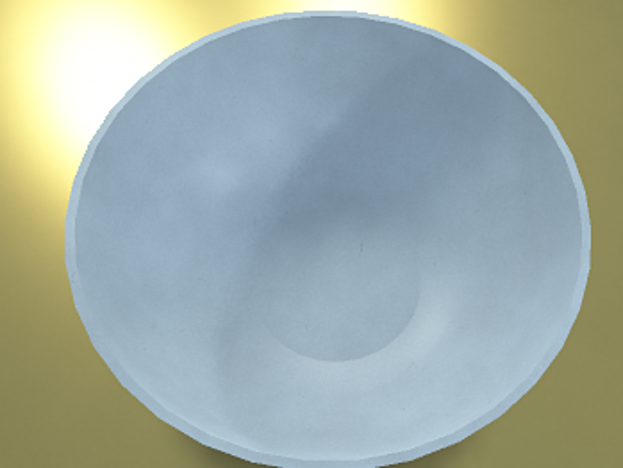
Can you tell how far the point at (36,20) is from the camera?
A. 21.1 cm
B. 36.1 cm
B
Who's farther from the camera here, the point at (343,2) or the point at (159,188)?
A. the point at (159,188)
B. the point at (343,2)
B
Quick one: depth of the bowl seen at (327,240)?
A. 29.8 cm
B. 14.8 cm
A
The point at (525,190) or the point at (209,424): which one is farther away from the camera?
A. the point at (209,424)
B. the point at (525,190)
B
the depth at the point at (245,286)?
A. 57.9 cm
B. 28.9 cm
B
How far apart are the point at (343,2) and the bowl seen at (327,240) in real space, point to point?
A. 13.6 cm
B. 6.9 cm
A
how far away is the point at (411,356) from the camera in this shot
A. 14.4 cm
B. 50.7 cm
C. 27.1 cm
C
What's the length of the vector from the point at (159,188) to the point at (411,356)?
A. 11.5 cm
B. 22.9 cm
A
